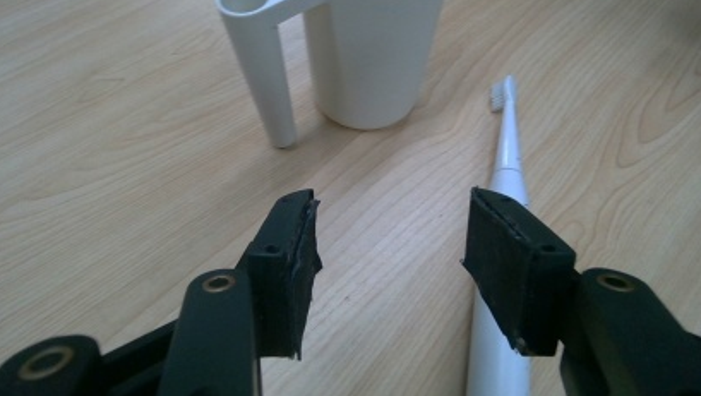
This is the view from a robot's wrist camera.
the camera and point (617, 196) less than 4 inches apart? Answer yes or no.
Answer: no
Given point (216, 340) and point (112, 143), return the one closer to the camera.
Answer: point (216, 340)
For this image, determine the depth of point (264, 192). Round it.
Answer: 9 inches
